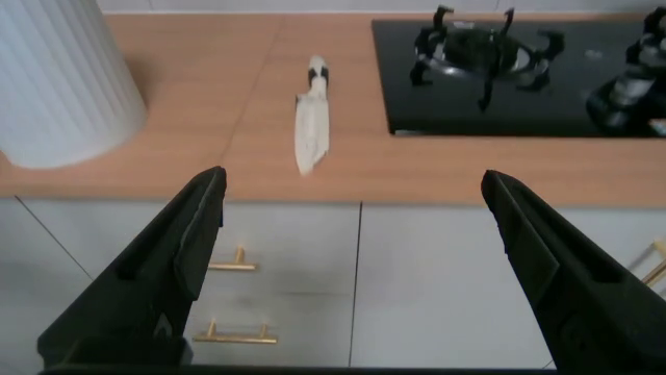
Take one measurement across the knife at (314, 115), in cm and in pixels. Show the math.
Real size ~ 3.7 cm
Edge pixels: (296, 115), (328, 115)
Size in the image = 328 - 296 = 32 px
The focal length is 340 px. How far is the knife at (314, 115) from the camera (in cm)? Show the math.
Depth = focal length * real size / size in the image = 340 * 3.7 / 32 = 39.3 cm
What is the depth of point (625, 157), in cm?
38.3
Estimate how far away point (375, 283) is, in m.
0.521
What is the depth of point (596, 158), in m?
0.381
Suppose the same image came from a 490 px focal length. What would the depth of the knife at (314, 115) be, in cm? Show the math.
Depth = focal length * real size / size in the image = 490 * 3.7 / 32 = 56.7 cm
